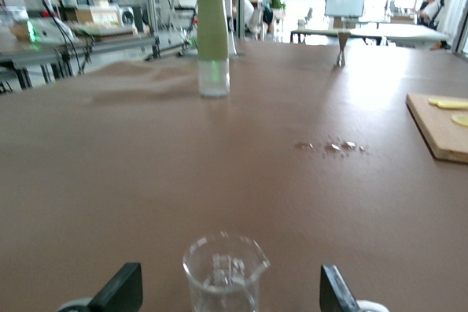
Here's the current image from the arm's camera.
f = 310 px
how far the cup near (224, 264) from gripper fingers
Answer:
about 94mm
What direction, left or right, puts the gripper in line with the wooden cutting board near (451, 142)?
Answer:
right
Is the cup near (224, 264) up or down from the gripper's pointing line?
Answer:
down
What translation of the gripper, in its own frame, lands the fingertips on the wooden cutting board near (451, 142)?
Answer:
right: 316mm, up: 52mm, forward: 302mm
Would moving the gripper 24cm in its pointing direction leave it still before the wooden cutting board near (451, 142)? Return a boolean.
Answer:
true
